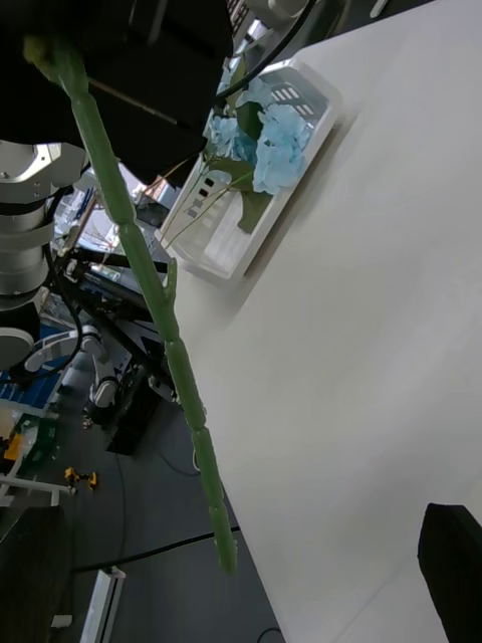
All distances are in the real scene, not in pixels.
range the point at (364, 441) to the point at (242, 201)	586 mm
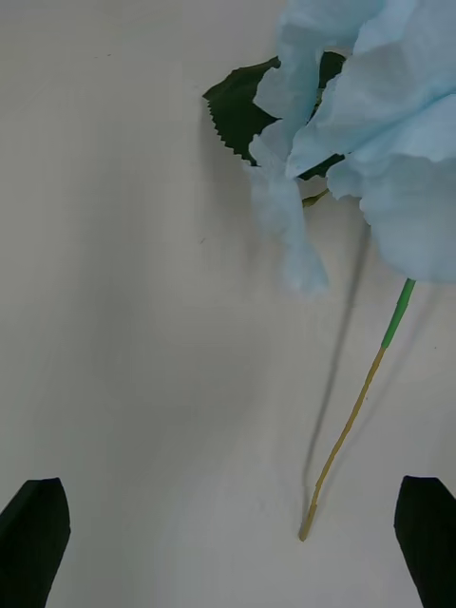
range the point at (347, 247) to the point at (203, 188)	82 mm
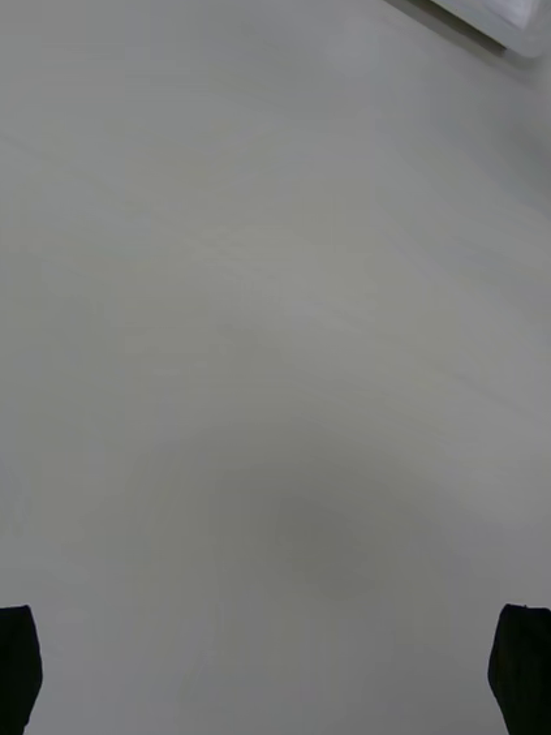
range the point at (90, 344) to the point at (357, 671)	296 mm
